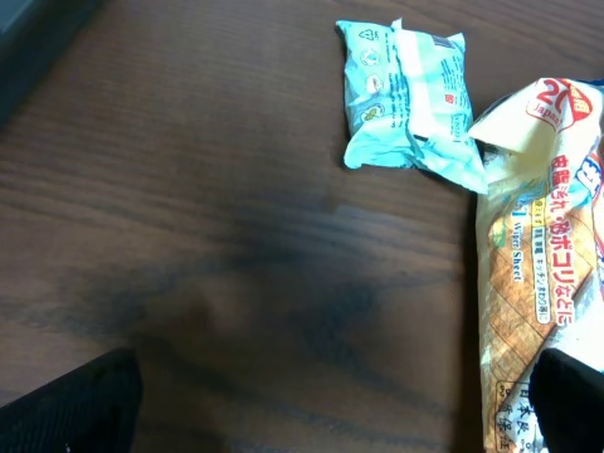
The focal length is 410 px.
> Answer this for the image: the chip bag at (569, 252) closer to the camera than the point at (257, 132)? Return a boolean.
True
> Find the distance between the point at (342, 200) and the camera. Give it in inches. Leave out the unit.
8.5
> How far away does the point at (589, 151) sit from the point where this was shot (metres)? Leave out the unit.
0.184
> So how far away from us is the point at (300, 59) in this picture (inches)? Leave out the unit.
9.8
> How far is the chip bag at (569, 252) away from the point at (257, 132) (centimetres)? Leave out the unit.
16.2
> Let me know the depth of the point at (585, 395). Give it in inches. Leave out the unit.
2.8
